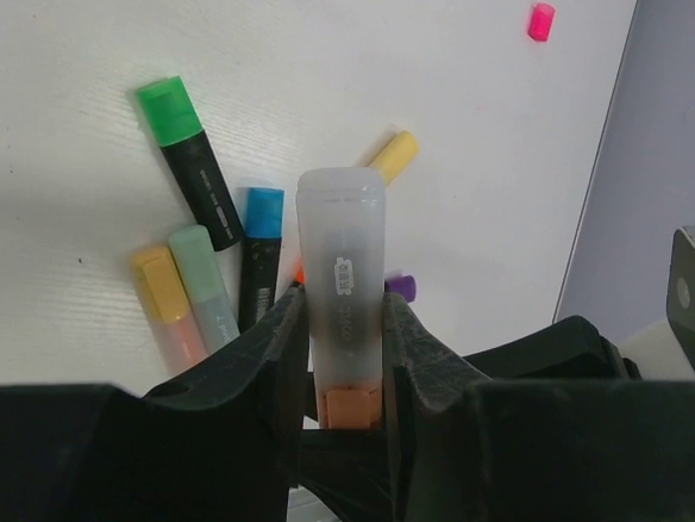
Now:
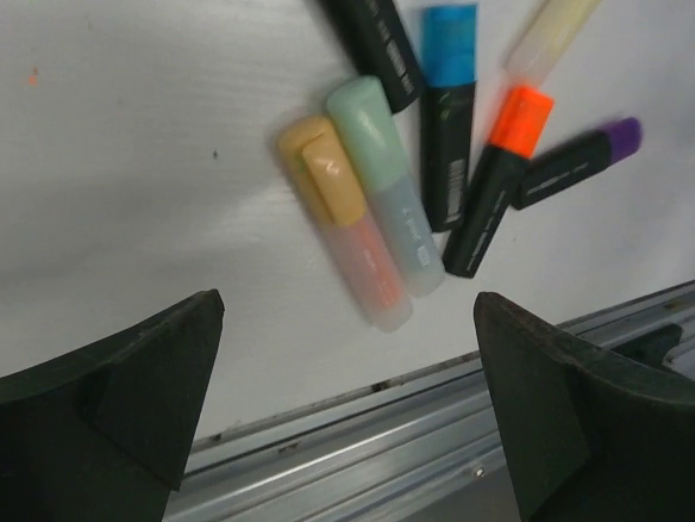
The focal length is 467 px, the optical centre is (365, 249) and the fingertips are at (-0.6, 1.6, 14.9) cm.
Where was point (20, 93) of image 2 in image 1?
out of view
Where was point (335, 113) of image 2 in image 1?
[173, 245]
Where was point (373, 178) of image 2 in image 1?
[196, 292]
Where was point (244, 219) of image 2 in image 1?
[92, 308]
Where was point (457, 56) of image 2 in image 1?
[268, 220]
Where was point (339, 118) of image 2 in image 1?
[176, 249]
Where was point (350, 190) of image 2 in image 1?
[176, 297]
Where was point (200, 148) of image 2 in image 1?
[70, 255]
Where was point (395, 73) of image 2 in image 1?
[221, 225]
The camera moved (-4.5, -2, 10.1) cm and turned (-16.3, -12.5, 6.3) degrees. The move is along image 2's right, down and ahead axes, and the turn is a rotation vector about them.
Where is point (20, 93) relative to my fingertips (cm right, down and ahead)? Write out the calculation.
Same point in image 1: out of view, so can't triangulate
Depth ≈ 13.8 cm
Right of the camera = (x - centre x) · depth / focal length = (20 - 365) · 13.8 / 467 = -10.2 cm
Down from the camera = (y - centre y) · depth / focal length = (93 - 249) · 13.8 / 467 = -4.6 cm
From the fingertips = (right, down, depth) - fingertips = (-10.2, -4.6, 13.8) - (-0.6, 1.6, 14.9) = (-9.6, -6.2, -1.1) cm
Between the fingers? no
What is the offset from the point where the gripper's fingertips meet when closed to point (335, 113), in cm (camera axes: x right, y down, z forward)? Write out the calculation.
Same point in image 1: (173, 245)
Lens distortion: small
With the camera's turn undone = (173, 245) rotated by (16.3, 12.5, -6.3) degrees = (273, 128)
Disparity in x = 273 - 335 = -62 px
Pixels from centre = 273 - 365 = -92 px
Depth = (focal length · move right - pixels from centre · move ahead) / disparity = (467 · (-4.5) - (-92) · 10.1) / (-62) = (-2101.5 - (-929.2)) / (-62) = -1172.3 / (-62) = 18.9 cm
Right of the camera = (x - centre x) · depth / focal length = (335 - 365) · 18.9 / 467 = -1.2 cm
Down from the camera = (y - centre y) · depth / focal length = (113 - 249) · 18.9 / 467 = -5.5 cm
From the fingertips = (right, down, depth) - fingertips = (-1.2, -5.5, 18.9) - (-0.6, 1.6, 14.9) = (-0.6, -7.1, 4.0) cm
Between the fingers? no
